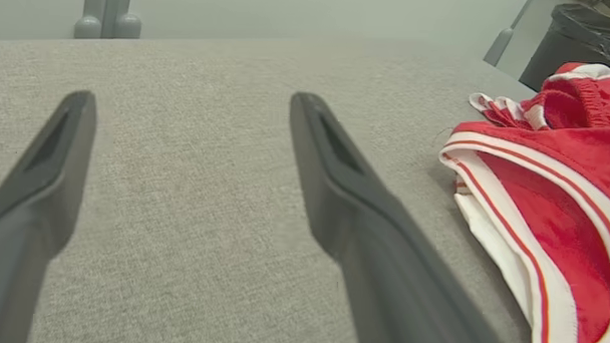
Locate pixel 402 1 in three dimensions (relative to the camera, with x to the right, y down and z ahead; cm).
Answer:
(19.5, -33.7, 100.4)

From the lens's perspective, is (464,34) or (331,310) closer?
(331,310)

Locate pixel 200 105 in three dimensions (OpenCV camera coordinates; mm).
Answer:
(-71, -45, 339)

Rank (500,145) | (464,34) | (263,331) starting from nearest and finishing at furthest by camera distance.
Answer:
(263,331) → (500,145) → (464,34)

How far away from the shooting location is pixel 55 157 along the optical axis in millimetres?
76

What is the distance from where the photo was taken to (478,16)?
3.860ft

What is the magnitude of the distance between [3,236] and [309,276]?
20.8 centimetres

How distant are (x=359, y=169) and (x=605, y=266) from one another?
277 millimetres

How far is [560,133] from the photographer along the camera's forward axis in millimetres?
363

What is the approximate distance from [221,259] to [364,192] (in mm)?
172

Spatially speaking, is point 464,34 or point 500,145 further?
point 464,34

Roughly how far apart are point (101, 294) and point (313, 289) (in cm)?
10.2

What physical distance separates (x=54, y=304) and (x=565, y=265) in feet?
0.891

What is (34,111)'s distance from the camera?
271mm

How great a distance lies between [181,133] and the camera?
0.304 m

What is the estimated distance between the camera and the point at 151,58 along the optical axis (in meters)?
0.374

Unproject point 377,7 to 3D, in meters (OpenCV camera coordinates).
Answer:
(0.143, -0.319, 0.977)

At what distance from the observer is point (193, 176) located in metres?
0.280

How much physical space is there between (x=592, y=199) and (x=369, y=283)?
0.954ft

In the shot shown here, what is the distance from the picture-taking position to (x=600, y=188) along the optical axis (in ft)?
1.087

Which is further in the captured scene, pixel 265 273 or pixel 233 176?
pixel 233 176

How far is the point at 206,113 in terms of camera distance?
1.092ft

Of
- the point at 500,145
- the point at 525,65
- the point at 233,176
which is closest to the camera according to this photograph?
the point at 233,176
